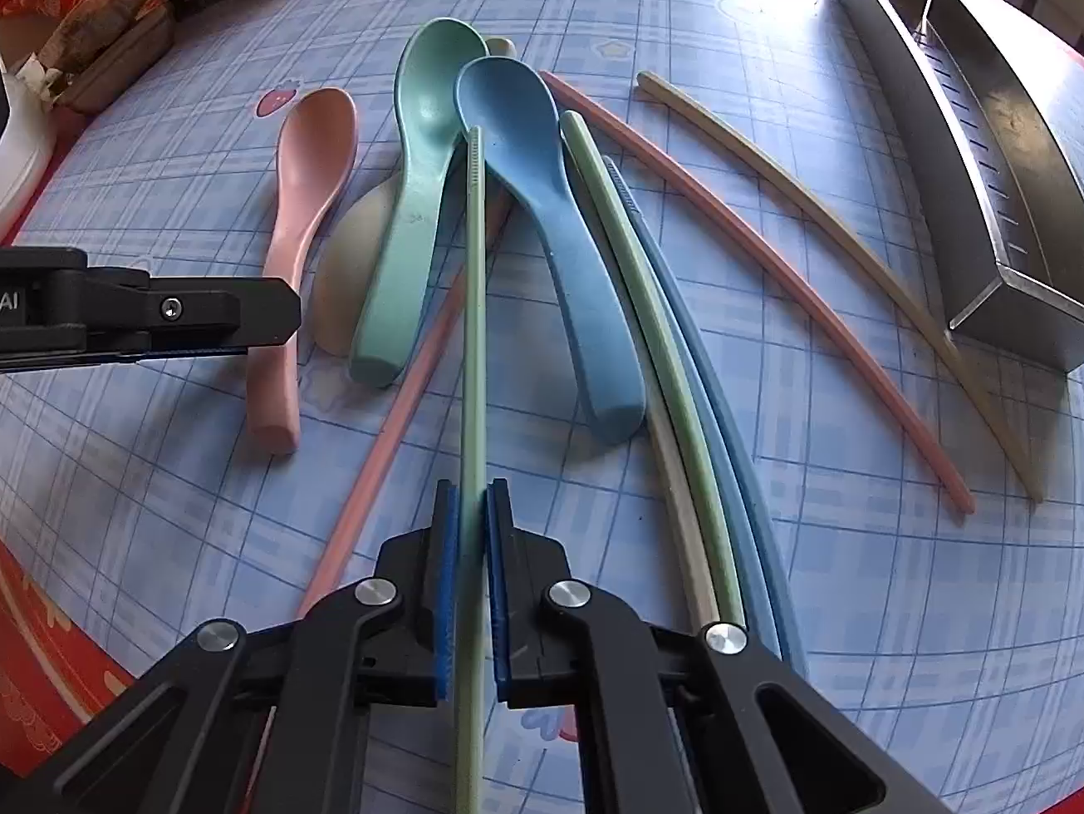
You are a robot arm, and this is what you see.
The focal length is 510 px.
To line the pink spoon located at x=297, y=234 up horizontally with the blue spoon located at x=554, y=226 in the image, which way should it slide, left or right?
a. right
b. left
a. right
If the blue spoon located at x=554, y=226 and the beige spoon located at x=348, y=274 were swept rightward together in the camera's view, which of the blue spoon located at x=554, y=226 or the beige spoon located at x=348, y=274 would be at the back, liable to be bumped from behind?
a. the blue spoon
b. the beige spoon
b. the beige spoon
